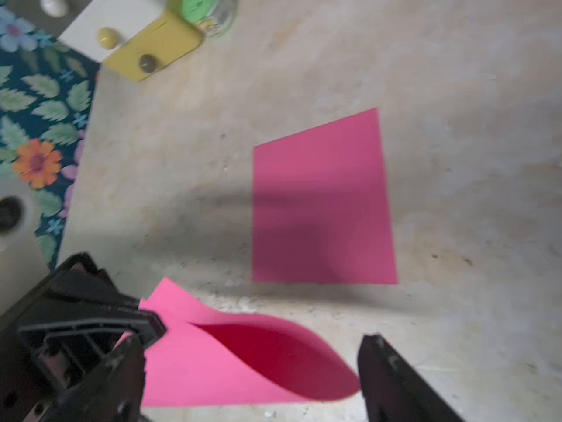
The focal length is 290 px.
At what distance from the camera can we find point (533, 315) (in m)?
0.20

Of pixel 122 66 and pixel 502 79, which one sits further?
pixel 122 66

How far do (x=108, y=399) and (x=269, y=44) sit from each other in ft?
1.23

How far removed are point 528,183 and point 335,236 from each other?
0.441ft

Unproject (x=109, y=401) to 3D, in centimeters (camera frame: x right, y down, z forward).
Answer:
(-4.8, 4.9, 8.0)

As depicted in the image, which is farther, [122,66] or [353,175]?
[122,66]

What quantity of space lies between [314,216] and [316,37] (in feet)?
0.61

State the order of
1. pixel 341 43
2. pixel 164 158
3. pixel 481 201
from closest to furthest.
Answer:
1. pixel 481 201
2. pixel 341 43
3. pixel 164 158

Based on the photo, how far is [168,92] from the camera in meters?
0.47

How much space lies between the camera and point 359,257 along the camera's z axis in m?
0.26

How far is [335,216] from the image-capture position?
280 millimetres

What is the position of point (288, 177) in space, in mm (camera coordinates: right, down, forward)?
(7, -34, 313)

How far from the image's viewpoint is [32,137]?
582 millimetres

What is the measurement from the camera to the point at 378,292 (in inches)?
9.89

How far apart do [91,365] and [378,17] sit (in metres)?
0.35

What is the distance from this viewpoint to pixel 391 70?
0.27 metres

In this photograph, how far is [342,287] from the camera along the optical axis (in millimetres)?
267

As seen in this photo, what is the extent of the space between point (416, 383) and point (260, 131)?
30.0 cm

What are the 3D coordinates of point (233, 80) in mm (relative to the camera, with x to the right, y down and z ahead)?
(-65, -169, 387)

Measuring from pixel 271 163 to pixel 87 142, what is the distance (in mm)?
554

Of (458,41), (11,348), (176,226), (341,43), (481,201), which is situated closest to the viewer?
(11,348)

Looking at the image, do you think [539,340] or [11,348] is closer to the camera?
[11,348]

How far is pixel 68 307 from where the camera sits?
157mm
